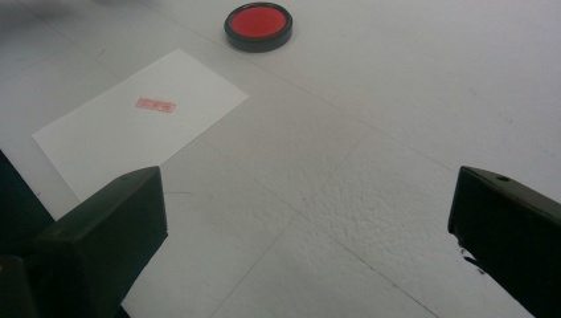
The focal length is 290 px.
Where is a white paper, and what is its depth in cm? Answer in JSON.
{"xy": [114, 138], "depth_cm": 22.9}
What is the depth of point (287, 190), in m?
0.20
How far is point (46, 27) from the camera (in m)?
0.32
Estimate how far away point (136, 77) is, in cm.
26.8
